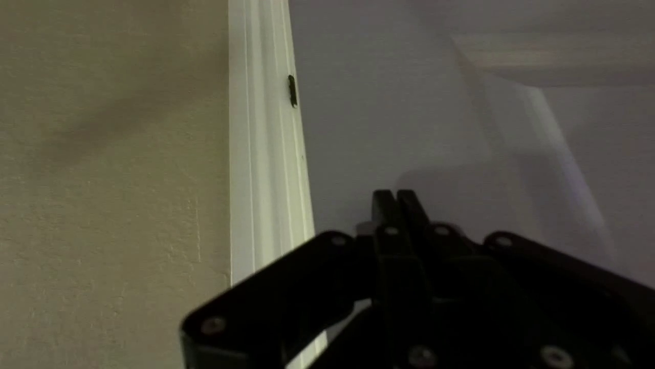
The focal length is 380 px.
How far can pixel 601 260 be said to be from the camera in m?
0.169

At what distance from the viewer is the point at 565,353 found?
7.1 centimetres

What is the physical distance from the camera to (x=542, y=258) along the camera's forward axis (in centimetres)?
11.3

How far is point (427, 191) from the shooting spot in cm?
17.7

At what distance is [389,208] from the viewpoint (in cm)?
15.1

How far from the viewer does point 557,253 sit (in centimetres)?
11.6

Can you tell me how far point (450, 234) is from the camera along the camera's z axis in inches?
5.08

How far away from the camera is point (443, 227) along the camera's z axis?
5.35 inches
